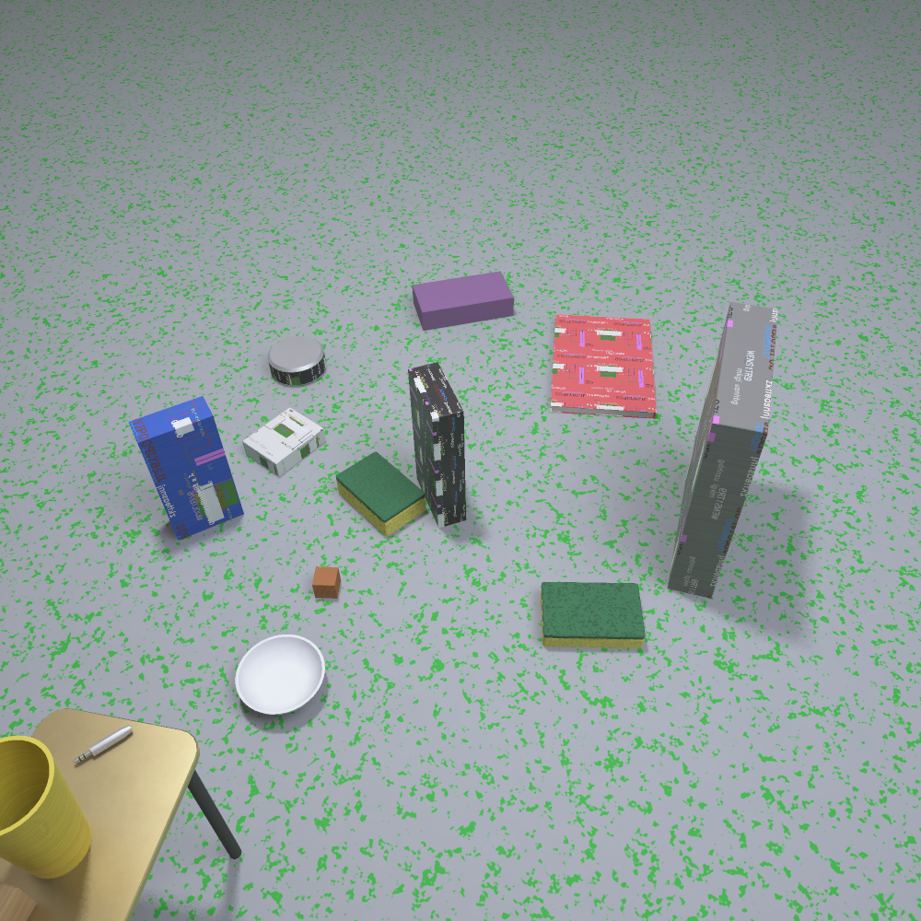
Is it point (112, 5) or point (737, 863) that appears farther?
point (112, 5)

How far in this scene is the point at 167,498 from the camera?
1.018m

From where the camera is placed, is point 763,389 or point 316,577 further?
point 316,577

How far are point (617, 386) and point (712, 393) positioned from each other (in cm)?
32.8

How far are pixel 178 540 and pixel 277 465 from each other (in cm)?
15.9

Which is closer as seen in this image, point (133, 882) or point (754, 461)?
point (133, 882)

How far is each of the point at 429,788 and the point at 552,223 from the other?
1.086 metres

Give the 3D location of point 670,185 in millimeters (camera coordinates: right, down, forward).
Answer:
(416, -544, 1670)

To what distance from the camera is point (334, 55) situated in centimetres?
215.9

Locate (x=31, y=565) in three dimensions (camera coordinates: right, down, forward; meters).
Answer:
(-0.533, 0.130, 1.050)

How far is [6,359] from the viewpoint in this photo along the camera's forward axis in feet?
4.369

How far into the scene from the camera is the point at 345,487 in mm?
1090

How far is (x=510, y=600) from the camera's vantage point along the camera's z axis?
3.282ft

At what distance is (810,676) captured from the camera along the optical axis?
0.925 m

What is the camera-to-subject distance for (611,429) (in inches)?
47.14

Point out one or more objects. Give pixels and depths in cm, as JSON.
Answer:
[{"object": "bowl", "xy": [280, 674], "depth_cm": 93.4}]

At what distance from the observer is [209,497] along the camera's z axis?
3.451ft

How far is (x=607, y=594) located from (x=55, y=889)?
0.611 metres
